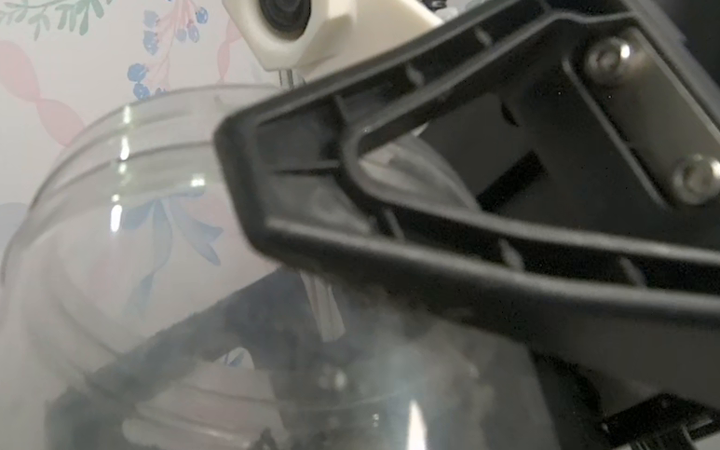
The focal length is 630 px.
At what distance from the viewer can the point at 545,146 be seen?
4.25 inches

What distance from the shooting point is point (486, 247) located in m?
0.074

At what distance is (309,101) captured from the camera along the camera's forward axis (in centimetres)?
7.2

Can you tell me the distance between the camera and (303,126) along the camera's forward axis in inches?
2.81

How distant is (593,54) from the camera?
100 mm

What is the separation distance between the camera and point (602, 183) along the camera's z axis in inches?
4.01

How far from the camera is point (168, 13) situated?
26.99 inches

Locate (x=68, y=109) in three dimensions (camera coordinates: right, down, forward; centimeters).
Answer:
(-30.1, -11.0, 60.0)

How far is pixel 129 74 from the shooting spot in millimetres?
653

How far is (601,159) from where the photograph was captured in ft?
0.331

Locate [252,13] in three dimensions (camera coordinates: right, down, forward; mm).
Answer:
(-31, -56, 168)
